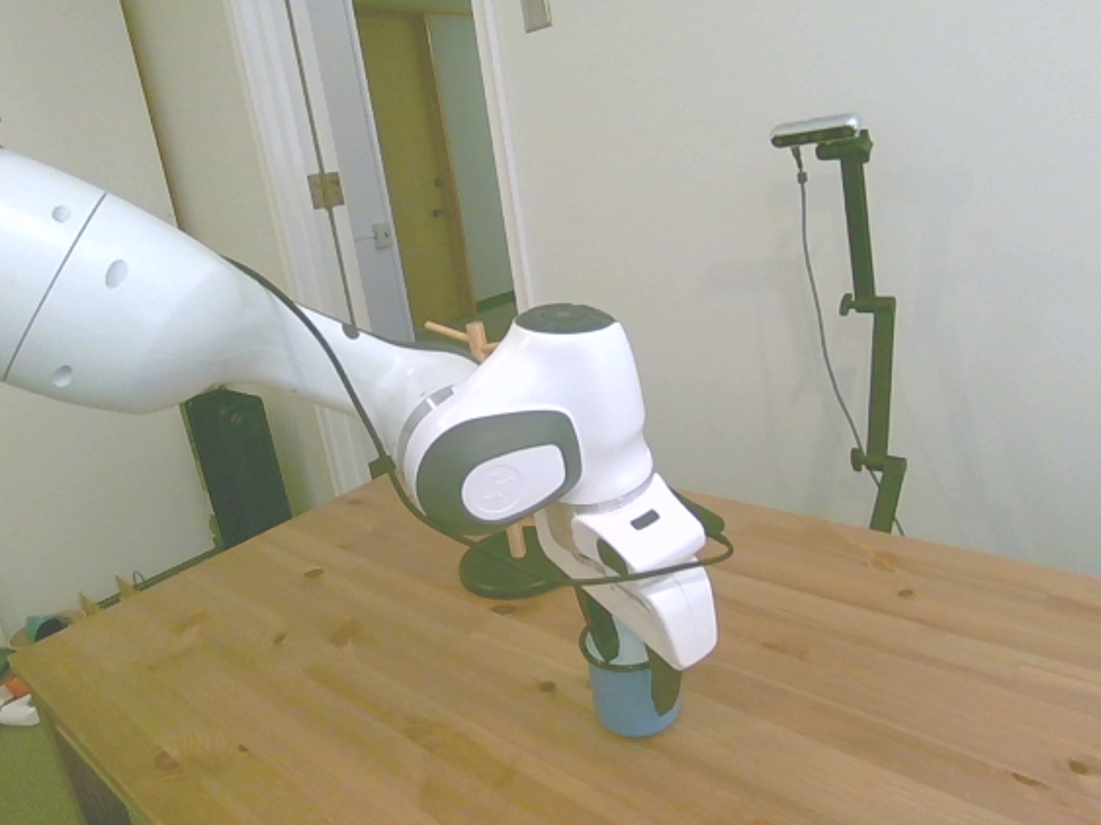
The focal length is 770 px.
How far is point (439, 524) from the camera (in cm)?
49.5
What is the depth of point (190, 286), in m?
0.393
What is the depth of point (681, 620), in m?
0.525
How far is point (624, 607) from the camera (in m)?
0.583
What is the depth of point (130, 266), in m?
0.372
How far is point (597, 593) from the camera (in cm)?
61.9
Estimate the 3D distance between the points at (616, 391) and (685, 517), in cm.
10.6
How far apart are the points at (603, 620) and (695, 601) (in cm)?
17.1
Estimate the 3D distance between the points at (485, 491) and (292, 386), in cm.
16.1
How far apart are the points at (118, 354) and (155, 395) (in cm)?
3.5
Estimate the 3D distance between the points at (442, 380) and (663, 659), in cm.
26.6
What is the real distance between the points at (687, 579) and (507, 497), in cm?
14.2
